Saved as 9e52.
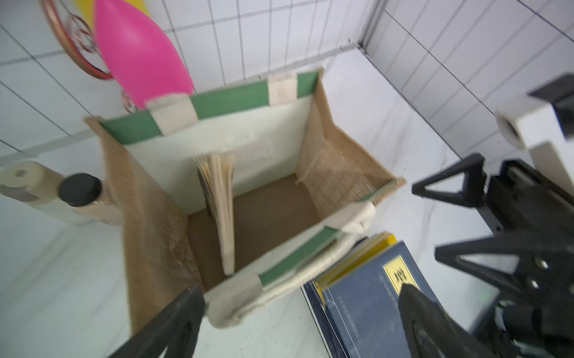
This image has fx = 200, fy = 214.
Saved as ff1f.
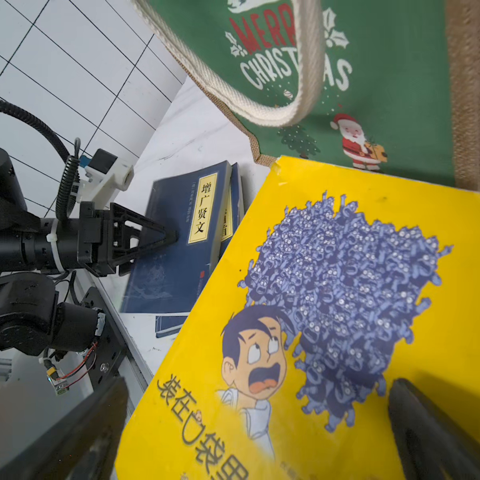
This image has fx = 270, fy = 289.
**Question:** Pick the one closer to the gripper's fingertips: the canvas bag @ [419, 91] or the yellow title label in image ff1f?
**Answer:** the canvas bag

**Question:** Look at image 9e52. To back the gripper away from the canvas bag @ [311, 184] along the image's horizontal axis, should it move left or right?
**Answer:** left

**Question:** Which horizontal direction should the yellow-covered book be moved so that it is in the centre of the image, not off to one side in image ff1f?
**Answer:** left

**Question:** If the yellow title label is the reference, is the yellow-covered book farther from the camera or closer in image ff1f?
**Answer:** closer

